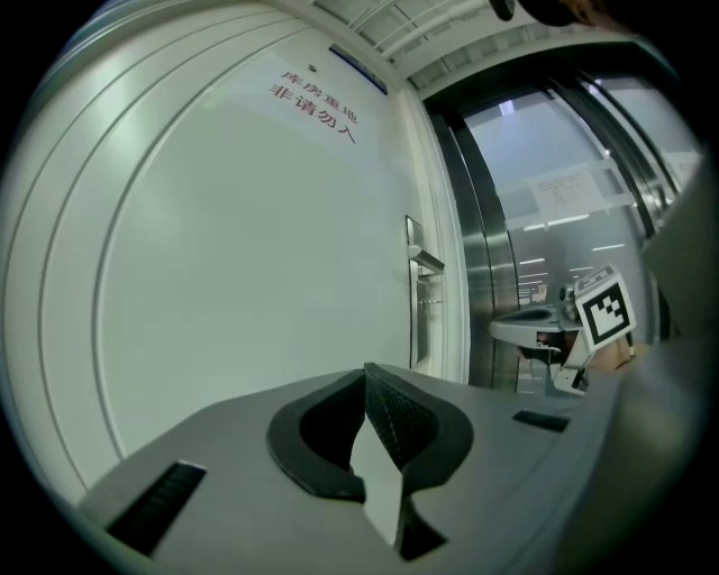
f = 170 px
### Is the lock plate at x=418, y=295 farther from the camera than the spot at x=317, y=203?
yes

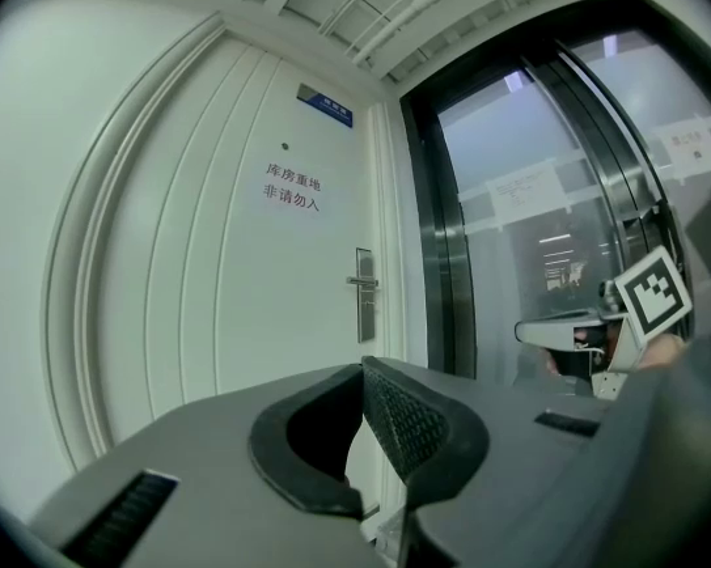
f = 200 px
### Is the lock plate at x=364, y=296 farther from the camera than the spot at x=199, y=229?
yes

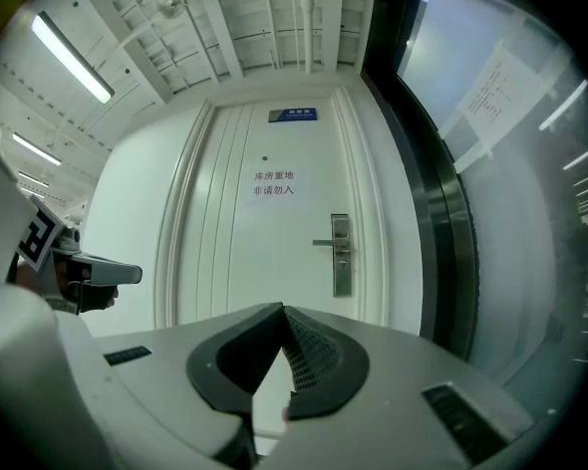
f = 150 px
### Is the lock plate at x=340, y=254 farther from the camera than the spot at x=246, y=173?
no

